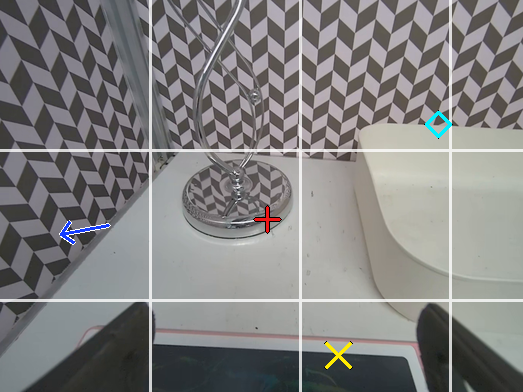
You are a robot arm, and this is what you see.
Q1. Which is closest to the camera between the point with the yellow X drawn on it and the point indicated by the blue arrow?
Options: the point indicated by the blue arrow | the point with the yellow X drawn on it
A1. the point with the yellow X drawn on it

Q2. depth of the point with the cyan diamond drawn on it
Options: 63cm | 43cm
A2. 43cm

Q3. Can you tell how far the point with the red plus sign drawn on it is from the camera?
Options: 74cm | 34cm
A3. 34cm

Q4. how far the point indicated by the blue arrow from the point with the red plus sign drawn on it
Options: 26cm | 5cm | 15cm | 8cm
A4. 26cm

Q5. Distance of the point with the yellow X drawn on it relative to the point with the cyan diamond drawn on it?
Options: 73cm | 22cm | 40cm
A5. 40cm

